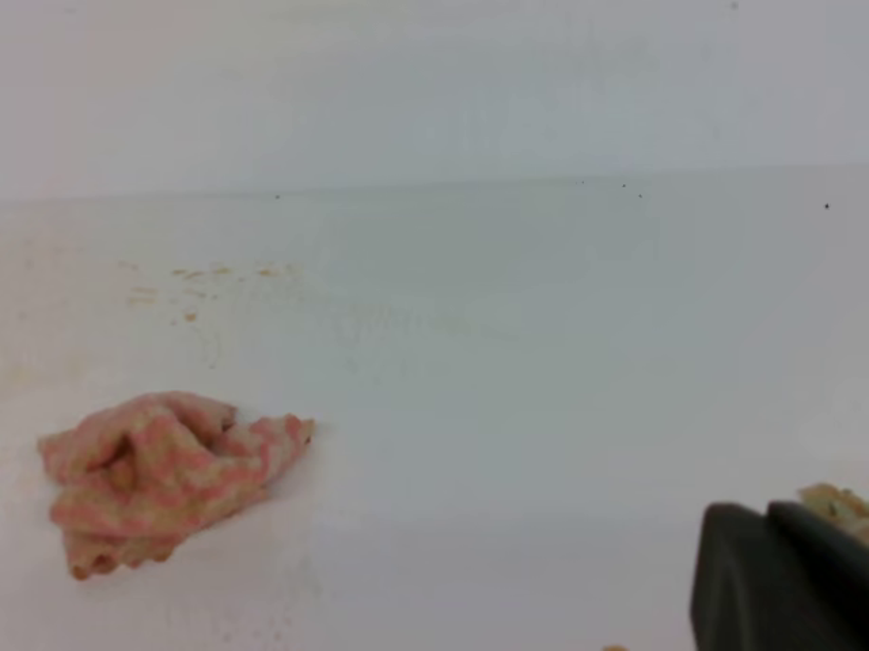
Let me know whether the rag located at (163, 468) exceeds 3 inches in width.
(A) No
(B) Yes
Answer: A
